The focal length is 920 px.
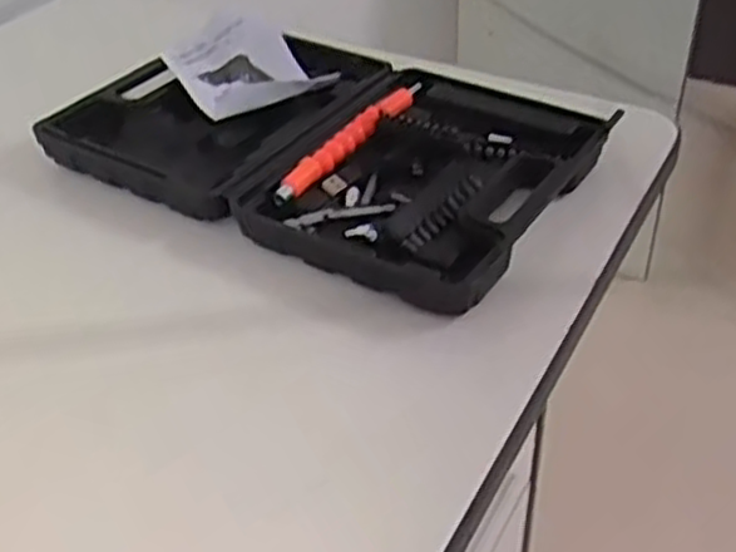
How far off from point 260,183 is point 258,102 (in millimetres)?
98

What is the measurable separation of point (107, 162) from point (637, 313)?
142.7 cm

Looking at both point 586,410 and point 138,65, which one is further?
point 586,410

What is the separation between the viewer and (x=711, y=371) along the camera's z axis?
1742 millimetres

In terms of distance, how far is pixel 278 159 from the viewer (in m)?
0.591

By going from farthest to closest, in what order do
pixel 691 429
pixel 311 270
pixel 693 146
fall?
pixel 693 146
pixel 691 429
pixel 311 270

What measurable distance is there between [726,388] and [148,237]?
1.407 metres

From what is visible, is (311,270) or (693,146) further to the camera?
(693,146)

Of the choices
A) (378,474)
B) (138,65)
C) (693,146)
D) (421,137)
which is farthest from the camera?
(693,146)

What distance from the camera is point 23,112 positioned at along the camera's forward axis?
69.2cm

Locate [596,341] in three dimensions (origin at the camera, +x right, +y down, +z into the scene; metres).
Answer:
(0.455, 0.131, 1.820)

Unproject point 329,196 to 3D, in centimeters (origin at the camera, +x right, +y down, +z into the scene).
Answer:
(-2.5, -5.1, 59.0)

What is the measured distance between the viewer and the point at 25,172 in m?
0.643

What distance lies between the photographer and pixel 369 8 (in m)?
1.557

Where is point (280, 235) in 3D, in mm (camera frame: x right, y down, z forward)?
(-52, -24, 548)

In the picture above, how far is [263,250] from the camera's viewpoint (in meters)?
0.556

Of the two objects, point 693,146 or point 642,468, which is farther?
point 693,146

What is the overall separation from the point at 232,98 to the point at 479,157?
0.180 metres

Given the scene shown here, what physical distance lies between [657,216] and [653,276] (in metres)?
0.132

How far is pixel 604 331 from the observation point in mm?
1812

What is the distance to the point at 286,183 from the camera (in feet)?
1.909

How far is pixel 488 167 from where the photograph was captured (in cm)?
59.2

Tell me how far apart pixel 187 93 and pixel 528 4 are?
4.006 ft
